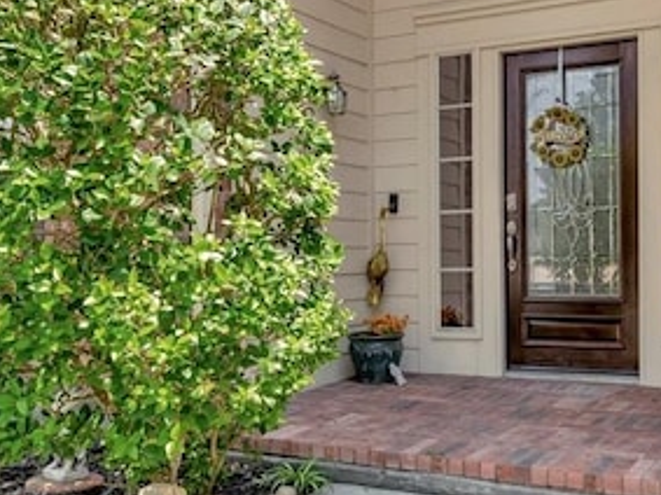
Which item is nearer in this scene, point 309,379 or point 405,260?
point 309,379

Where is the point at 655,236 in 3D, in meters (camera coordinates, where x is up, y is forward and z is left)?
(0.06, 4.55, -1.86)

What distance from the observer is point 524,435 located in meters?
3.53

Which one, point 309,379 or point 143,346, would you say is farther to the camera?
point 309,379

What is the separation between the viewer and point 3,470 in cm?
412

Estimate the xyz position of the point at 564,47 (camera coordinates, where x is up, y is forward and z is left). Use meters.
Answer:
(1.21, 4.92, -1.42)

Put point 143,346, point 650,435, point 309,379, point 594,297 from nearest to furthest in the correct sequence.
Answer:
point 143,346, point 309,379, point 650,435, point 594,297

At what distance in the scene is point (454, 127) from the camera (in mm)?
5277

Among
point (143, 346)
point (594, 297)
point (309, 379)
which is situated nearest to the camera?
point (143, 346)

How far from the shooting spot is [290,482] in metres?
3.41

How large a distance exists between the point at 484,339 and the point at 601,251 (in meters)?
0.91

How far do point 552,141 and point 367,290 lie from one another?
1.51 metres

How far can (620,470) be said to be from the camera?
9.52 feet

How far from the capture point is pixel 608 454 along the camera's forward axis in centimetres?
314

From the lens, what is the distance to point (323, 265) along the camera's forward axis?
2.89 m

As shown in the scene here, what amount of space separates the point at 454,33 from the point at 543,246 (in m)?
1.46

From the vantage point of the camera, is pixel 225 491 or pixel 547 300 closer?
pixel 225 491

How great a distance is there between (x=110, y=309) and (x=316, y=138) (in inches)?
38.2

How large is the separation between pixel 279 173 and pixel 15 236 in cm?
83

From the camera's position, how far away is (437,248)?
5261 mm

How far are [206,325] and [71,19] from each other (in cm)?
103

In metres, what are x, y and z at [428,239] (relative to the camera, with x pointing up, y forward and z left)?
(0.05, 5.28, -0.63)

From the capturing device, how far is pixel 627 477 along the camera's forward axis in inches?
111
